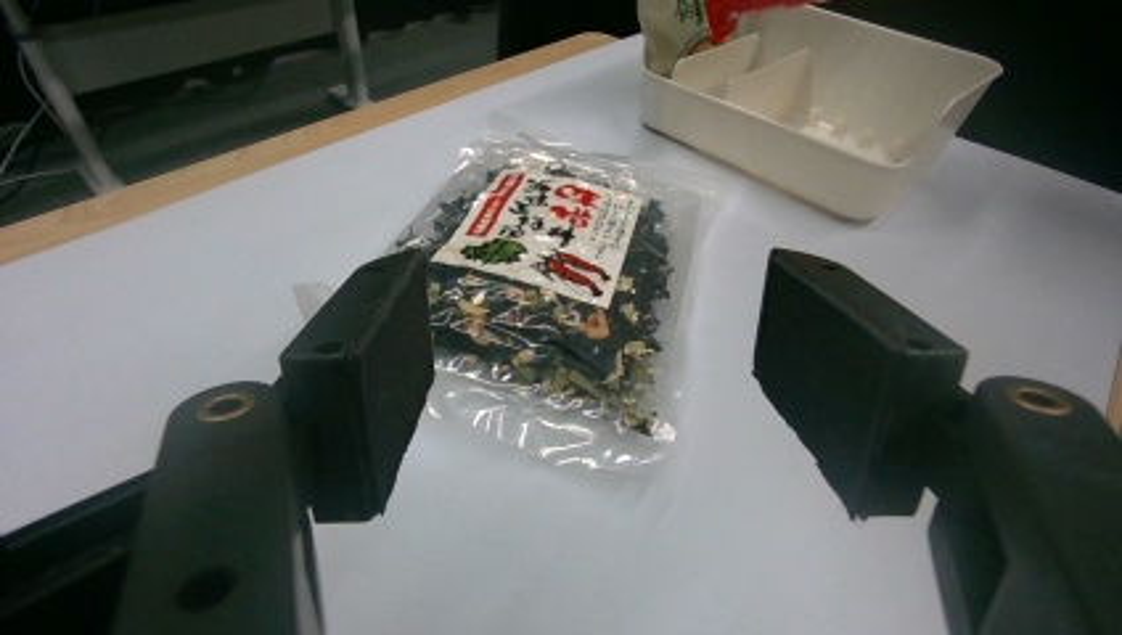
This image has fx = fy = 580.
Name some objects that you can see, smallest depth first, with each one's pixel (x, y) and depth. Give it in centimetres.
- clear plastic food packet: [557, 284]; 30.7 cm
- white plastic bin: [832, 109]; 50.1 cm

